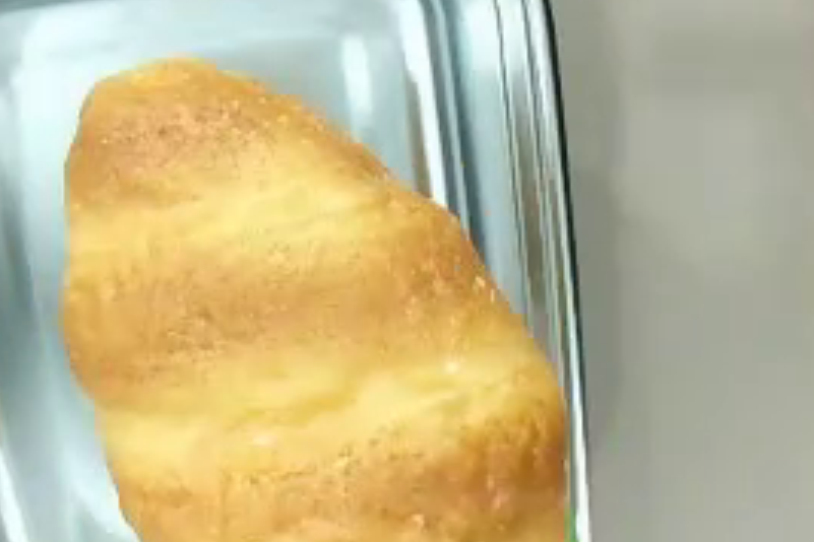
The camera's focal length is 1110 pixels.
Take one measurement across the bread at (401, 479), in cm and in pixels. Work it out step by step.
Physical size ≈ 4.8 cm
Edges: (132, 531), (569, 448)
Apparent size = sqrt((569 - 132)^2 + (531 - 448)^2) = 445 px
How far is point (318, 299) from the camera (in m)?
0.107
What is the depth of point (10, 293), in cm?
22.2
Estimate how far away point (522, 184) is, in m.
0.193
